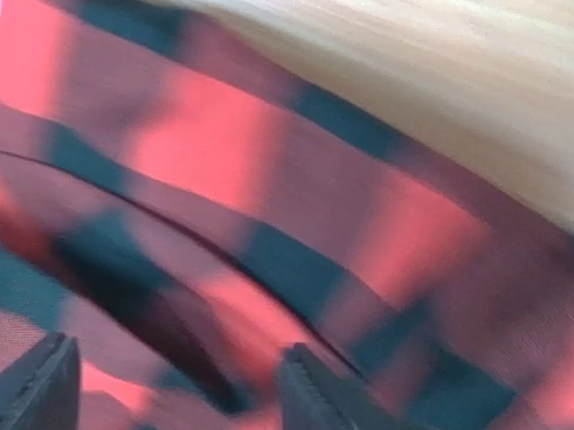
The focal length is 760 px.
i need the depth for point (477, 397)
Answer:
25.2 centimeters
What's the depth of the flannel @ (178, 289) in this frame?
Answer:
26.3 centimeters
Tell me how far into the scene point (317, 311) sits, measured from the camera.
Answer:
25.3 centimeters
